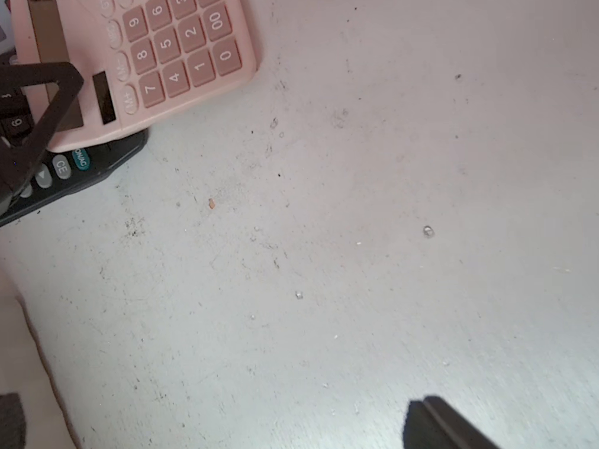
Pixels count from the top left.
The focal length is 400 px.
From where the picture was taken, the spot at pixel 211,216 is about 25.9 cm away.
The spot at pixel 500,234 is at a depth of 21.5 cm.
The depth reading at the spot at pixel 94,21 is 24.4 cm.
